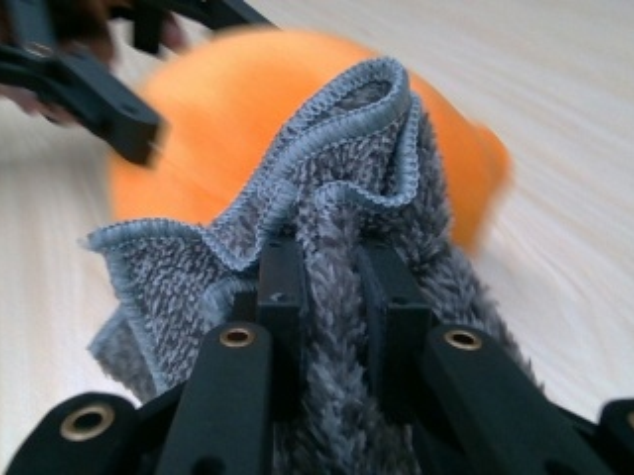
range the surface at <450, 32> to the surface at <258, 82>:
30 centimetres
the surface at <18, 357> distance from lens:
18 centimetres
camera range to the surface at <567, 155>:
25 centimetres
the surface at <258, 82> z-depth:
13 centimetres
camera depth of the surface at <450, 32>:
37 centimetres
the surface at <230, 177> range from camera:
13 centimetres
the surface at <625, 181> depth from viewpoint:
23 centimetres
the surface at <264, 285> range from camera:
8 centimetres
